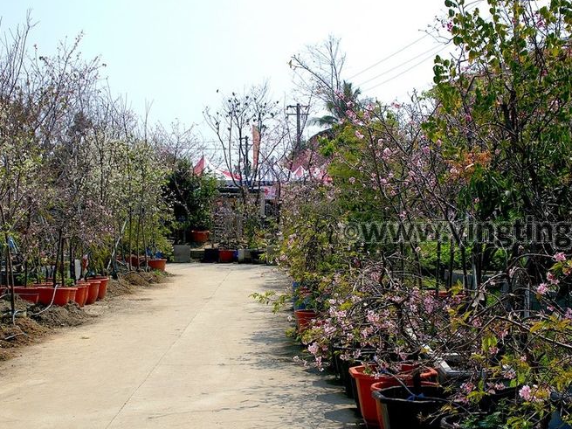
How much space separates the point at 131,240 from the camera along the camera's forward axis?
23759 mm

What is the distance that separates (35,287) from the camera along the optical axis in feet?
50.2

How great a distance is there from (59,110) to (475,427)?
1160 cm

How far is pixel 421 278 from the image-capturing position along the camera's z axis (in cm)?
797

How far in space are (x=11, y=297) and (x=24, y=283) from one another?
439 centimetres

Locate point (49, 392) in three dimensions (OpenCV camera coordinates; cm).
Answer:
(-250, 188, 863)

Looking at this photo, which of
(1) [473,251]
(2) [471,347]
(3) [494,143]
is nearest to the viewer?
(2) [471,347]

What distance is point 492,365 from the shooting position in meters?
4.44

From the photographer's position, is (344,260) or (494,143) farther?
(344,260)

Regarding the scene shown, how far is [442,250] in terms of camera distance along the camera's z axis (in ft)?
40.8

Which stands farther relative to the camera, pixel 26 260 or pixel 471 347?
pixel 26 260

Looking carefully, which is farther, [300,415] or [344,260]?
[344,260]

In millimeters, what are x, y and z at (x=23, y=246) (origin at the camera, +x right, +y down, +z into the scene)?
(-4779, 588, 14875)

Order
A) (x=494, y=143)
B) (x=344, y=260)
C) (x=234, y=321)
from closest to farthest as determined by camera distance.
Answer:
1. (x=494, y=143)
2. (x=344, y=260)
3. (x=234, y=321)

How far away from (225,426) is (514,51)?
3996mm

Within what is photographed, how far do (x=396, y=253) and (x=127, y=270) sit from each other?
1475 centimetres

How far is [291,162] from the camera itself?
28741 mm

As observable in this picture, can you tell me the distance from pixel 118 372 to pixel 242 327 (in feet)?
14.2

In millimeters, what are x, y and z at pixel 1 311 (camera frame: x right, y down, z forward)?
(-4518, 1538, 12963)

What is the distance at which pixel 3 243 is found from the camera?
504 inches

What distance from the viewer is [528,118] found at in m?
5.55

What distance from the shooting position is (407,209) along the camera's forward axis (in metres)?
8.99

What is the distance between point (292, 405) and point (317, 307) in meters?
2.89
